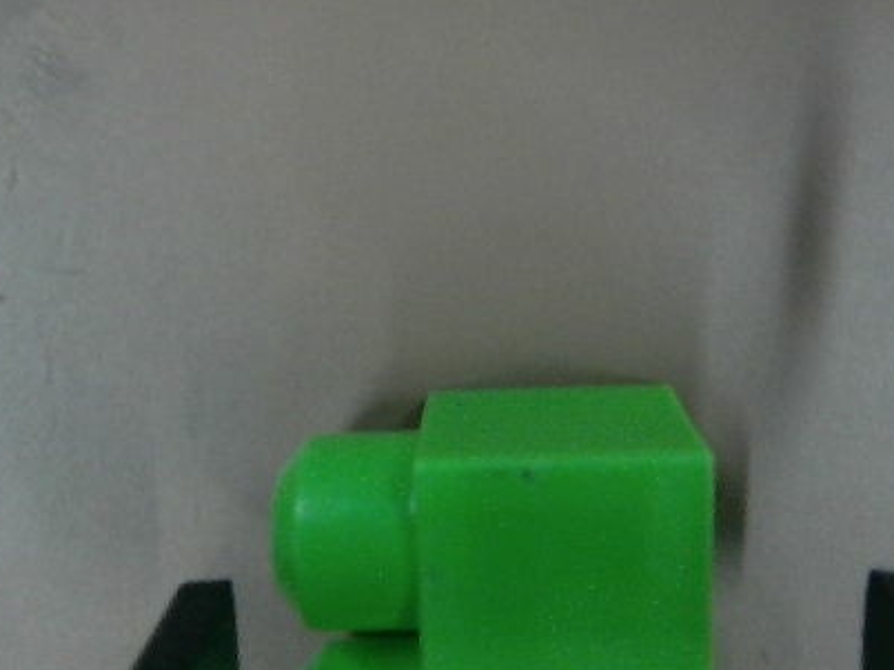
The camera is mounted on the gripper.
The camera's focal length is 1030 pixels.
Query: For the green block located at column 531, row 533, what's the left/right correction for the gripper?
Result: Close to 0.4 centimetres to the left.
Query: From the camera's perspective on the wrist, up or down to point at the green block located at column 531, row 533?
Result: Needs to go up.
